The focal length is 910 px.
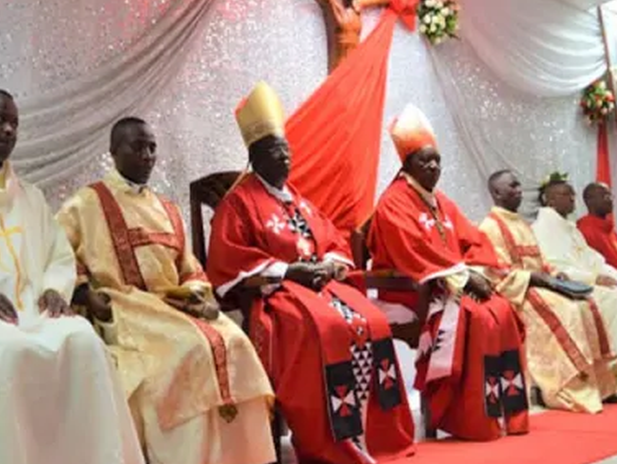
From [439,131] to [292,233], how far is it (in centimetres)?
327

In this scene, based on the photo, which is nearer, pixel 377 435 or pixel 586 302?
pixel 377 435

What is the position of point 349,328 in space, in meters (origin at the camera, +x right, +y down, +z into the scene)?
(0.18, 0.43, 4.06)

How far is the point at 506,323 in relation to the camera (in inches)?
189

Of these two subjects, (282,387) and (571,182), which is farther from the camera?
(571,182)

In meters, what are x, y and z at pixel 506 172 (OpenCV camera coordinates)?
(1.35, -0.40, 6.25)

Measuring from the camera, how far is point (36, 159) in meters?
4.35

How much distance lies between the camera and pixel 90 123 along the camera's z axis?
4.58 m

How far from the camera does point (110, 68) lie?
4.69m

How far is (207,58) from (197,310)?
2184mm

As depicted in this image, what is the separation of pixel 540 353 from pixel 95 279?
3.06m

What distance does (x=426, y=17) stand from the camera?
23.0 feet

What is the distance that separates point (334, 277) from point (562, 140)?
5.00 meters

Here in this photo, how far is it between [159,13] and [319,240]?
1642 millimetres

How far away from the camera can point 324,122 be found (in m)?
5.68

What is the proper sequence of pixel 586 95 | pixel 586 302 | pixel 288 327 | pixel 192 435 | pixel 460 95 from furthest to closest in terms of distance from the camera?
pixel 586 95 > pixel 460 95 > pixel 586 302 > pixel 288 327 > pixel 192 435

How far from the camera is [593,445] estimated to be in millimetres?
4287

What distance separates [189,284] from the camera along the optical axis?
12.2 feet

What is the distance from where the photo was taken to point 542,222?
6.49 m

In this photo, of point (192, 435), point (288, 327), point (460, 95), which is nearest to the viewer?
point (192, 435)

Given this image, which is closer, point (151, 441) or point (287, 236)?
point (151, 441)

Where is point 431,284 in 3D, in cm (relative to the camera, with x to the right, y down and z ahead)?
(65, 28, 481)

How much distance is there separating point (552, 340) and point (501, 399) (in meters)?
1.02
